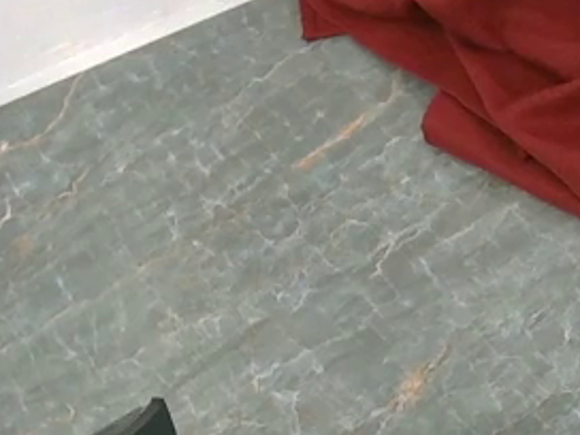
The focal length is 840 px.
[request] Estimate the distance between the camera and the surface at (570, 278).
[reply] 41.0 cm
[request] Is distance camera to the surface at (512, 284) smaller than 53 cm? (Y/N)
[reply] Y
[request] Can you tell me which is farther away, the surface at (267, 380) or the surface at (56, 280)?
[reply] The surface at (56, 280)
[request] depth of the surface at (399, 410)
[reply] 40.2 cm
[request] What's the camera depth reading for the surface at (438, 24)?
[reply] 51.8 cm
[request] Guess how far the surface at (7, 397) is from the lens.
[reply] 49.3 cm
